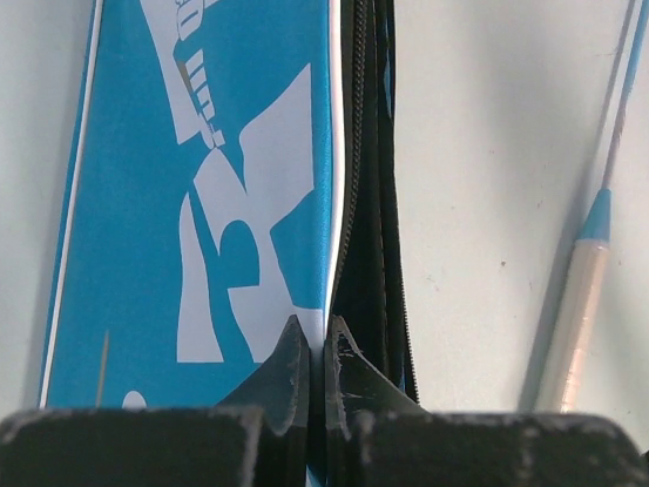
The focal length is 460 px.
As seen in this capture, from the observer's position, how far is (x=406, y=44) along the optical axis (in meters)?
0.309

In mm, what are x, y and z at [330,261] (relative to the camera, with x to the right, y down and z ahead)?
(2, 5, 122)

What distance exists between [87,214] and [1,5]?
0.331 feet

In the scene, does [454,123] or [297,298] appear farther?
[454,123]

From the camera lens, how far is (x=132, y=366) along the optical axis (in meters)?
0.175

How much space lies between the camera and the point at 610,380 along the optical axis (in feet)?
1.399

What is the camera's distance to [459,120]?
332 mm

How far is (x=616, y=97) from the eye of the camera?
1.310 ft

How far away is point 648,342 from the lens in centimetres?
44.6

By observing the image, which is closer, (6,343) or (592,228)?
(6,343)

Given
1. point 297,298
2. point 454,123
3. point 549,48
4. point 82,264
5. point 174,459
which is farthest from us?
point 549,48

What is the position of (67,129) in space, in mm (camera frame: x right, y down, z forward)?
(-125, -55, 224)

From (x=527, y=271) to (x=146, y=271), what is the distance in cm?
30.4

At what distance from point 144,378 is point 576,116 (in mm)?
381

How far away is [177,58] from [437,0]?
0.217 metres

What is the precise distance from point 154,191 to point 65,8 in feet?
0.381

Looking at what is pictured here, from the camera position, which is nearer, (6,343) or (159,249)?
(159,249)

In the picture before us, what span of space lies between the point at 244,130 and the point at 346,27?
0.043 meters

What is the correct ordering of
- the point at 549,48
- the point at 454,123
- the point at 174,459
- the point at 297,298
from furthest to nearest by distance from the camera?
the point at 549,48 → the point at 454,123 → the point at 297,298 → the point at 174,459

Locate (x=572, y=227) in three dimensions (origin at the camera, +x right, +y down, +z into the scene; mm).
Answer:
(210, -14, 388)

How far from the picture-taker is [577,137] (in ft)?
1.256

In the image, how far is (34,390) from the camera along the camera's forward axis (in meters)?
0.228

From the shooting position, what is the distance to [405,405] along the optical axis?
0.256ft
